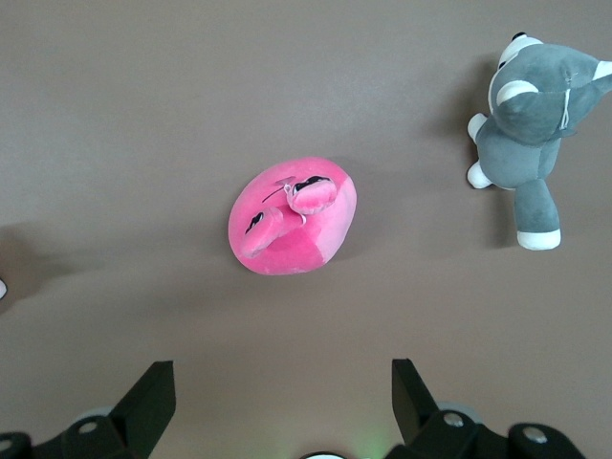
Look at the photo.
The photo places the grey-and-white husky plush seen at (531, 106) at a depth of forty-one centimetres.
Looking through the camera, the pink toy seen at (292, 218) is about forty-three centimetres away.
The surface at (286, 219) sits forty-three centimetres from the camera.
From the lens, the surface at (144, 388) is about thirteen centimetres away.
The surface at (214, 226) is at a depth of fifty-eight centimetres.
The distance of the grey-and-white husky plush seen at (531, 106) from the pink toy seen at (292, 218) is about thirty centimetres.
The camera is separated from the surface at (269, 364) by sixty-three centimetres.
